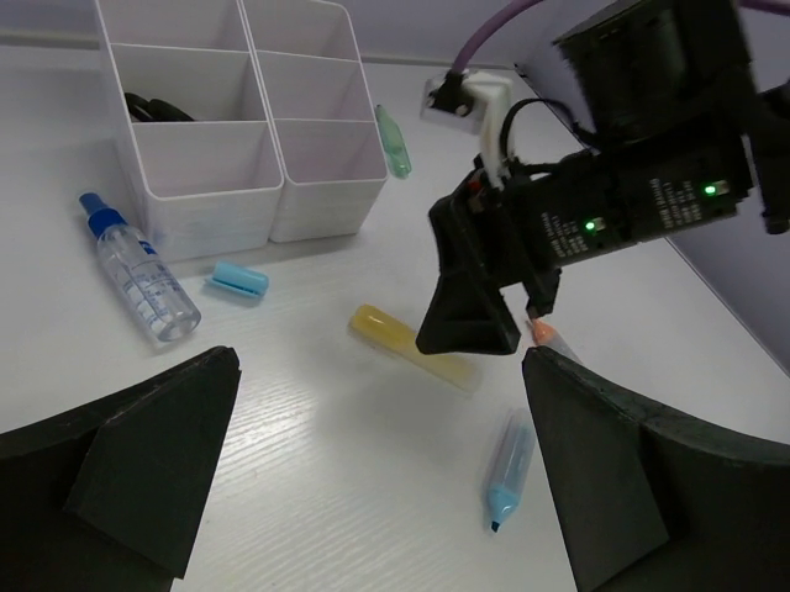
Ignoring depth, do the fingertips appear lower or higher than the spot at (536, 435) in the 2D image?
higher
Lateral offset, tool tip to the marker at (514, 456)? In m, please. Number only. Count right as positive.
0.095
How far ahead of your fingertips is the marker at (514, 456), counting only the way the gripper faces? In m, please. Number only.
0.059
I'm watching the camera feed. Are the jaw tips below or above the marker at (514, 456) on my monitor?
above
